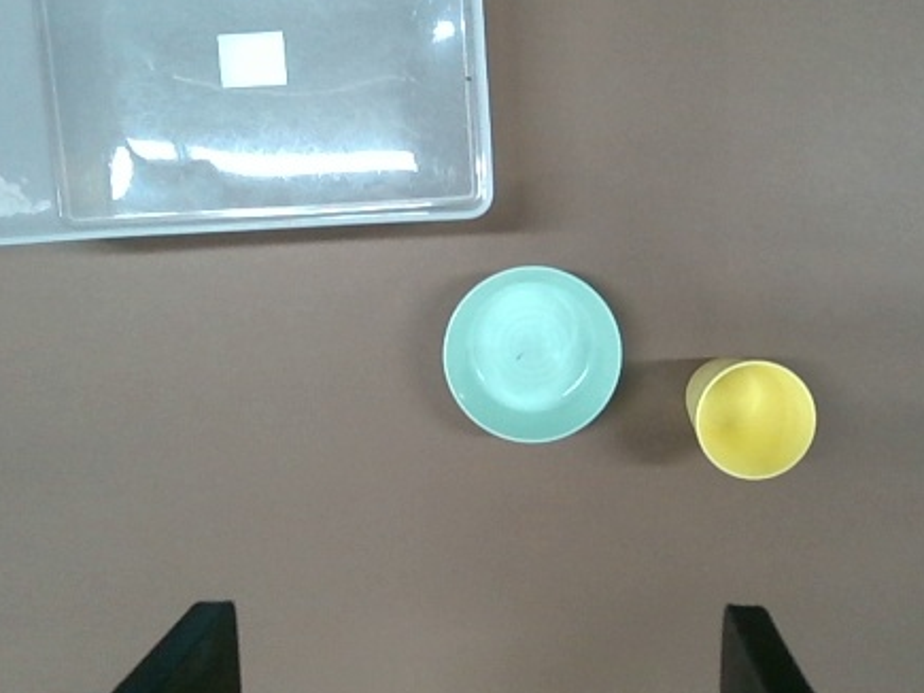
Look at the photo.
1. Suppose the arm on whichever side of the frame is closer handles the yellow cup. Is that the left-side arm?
no
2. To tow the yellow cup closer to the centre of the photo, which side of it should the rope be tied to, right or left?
left
